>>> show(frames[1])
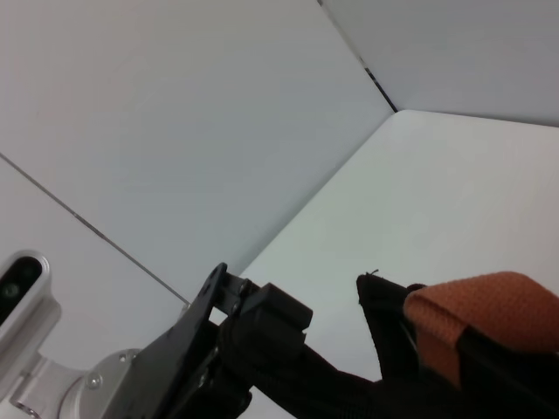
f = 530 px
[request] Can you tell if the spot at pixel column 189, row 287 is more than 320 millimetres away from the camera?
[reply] Yep
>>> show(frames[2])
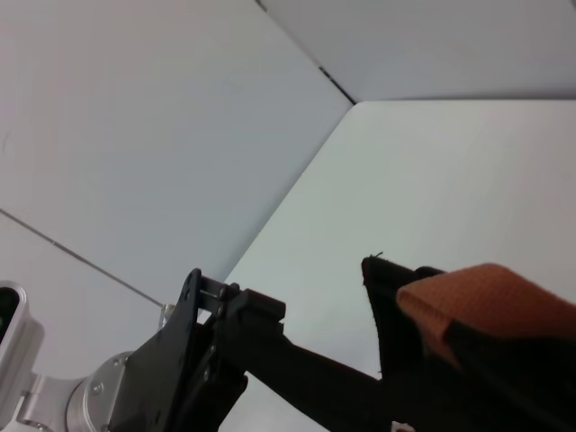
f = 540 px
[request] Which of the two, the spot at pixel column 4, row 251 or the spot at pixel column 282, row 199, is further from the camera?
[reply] The spot at pixel column 282, row 199
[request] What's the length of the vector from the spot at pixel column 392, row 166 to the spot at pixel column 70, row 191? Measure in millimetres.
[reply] ~376 millimetres
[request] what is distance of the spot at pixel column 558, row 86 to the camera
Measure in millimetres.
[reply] ~495 millimetres
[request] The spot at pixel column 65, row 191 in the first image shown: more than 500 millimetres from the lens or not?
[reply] Yep
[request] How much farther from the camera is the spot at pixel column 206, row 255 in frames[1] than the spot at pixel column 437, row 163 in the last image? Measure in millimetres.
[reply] 135 millimetres
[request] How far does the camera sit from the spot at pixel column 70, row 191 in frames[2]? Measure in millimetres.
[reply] ~645 millimetres
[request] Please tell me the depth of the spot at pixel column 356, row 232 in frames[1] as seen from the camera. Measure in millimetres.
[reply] ~600 millimetres
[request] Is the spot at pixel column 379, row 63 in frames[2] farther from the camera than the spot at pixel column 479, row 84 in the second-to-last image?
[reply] Yep
